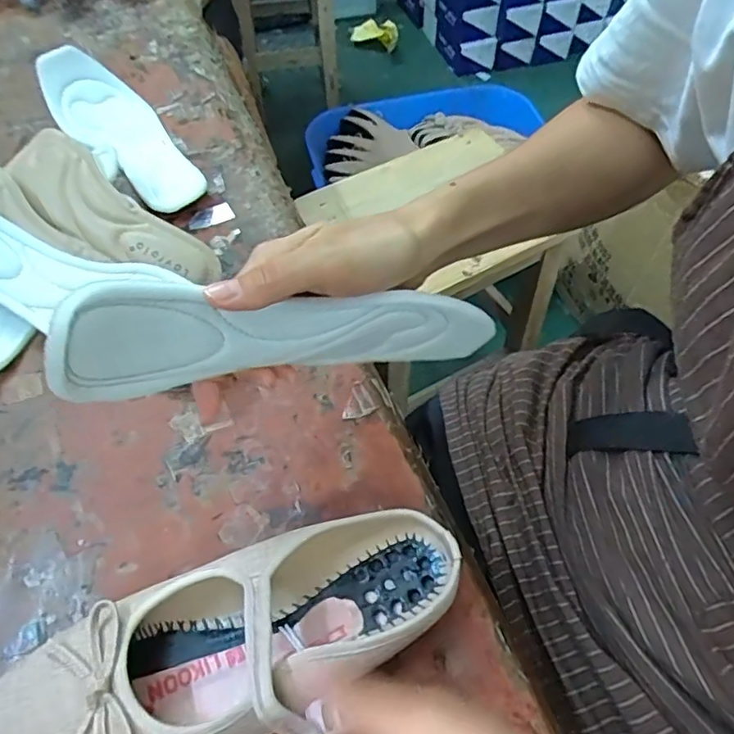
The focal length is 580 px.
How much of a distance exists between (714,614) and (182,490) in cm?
31.2

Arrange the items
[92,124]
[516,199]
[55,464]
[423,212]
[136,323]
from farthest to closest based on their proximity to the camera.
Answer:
[92,124]
[55,464]
[516,199]
[423,212]
[136,323]

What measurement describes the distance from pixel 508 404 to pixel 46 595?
1.099ft

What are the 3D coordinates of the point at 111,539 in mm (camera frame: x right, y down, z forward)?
(-155, 105, 352)

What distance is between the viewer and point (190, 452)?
0.383 meters

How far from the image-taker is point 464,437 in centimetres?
46.4

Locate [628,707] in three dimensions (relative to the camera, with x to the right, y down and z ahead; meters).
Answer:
(0.152, 0.198, 0.335)

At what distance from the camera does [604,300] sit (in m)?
1.122

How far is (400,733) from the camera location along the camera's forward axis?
0.202 metres

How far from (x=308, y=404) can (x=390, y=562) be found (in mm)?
123

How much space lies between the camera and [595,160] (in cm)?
34.9

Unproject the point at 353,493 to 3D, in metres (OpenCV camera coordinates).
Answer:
(-0.008, 0.080, 0.363)

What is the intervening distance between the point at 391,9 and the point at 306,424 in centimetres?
197.5

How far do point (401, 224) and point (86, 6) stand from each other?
64.4 centimetres

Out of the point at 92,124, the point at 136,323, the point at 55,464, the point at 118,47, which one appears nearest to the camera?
the point at 136,323

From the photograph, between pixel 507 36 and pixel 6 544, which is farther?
pixel 507 36

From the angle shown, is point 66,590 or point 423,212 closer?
point 423,212

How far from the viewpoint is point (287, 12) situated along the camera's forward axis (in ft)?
5.652

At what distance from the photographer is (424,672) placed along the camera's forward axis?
0.310 meters

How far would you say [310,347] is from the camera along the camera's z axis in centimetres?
31.1

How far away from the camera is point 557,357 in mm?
456

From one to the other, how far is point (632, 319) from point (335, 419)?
0.233 meters

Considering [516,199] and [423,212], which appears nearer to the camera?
[423,212]
